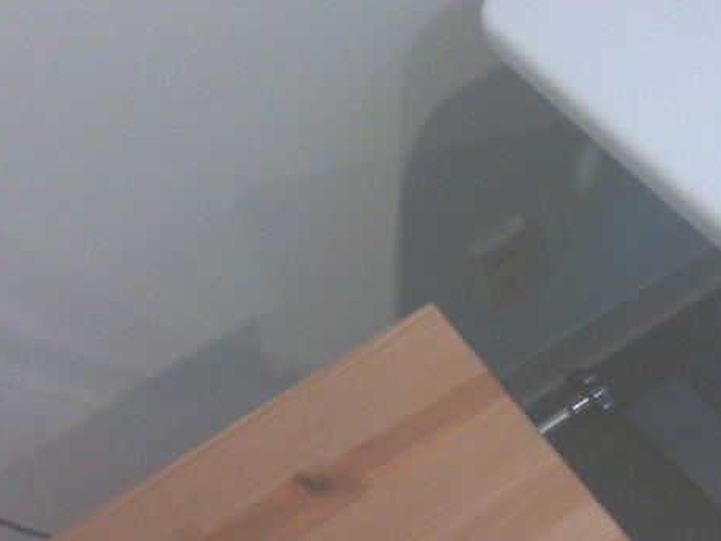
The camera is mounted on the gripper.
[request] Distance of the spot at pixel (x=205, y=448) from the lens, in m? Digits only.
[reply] 0.56
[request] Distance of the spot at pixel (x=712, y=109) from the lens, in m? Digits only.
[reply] 0.63
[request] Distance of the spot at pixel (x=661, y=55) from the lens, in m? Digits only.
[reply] 0.67
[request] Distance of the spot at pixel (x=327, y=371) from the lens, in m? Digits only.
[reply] 0.58
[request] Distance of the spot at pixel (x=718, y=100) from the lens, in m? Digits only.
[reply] 0.63
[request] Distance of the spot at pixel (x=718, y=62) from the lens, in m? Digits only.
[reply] 0.65
